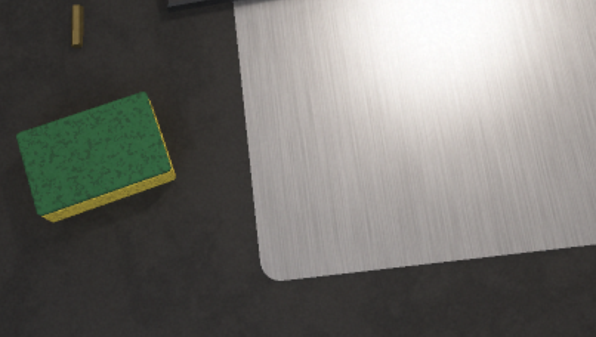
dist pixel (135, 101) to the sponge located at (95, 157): 5 centimetres
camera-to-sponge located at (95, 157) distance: 48 centimetres
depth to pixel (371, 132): 53 centimetres
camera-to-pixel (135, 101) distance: 49 centimetres
